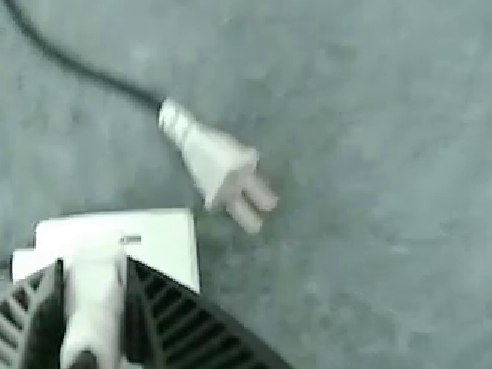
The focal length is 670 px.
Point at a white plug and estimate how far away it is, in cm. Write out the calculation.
Pixel: (223, 166)
Opposite edges: (199, 188), (230, 136)
Span in the image = sqrt((230 - 199)^2 + (188 - 136)^2) = 61 px
Physical span ≈ 2.0 cm
Distance = focal length * physical span / span in the image = 670 * 2.0 / 61 = 22.0 cm
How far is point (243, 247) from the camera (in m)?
0.229
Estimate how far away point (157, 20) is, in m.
0.257
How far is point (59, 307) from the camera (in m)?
0.119
